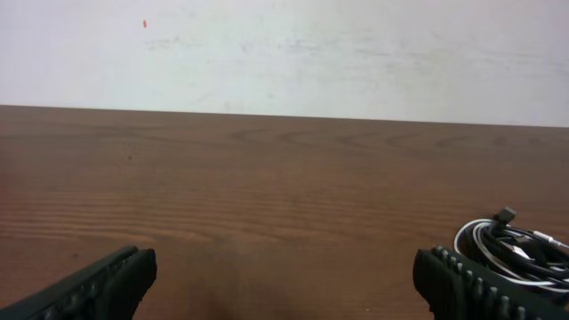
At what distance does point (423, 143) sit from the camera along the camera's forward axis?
1.840 ft

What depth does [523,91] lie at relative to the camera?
24.80 inches

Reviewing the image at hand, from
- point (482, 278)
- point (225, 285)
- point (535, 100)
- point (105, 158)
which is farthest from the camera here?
point (535, 100)

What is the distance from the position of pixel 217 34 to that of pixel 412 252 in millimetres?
481

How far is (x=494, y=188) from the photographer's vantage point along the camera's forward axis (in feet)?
1.467

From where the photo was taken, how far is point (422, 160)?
506mm

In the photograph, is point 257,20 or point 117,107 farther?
point 117,107

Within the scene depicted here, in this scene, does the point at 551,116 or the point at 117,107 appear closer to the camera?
the point at 117,107

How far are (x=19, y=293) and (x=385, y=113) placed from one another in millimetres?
633

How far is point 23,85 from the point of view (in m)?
0.558

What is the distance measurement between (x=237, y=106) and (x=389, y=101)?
0.325 metres

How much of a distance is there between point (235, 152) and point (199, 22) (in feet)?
0.825

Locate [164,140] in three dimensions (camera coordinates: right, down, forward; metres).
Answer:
(-0.214, -0.036, 0.503)

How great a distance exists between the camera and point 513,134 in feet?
2.072

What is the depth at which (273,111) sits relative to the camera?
61.6 cm

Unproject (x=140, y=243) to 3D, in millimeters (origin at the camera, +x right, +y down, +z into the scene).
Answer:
(-158, 89, 308)

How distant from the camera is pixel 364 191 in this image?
41.5 centimetres

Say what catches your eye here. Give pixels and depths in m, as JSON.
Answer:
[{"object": "white wall", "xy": [284, 53], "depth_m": 0.558}]
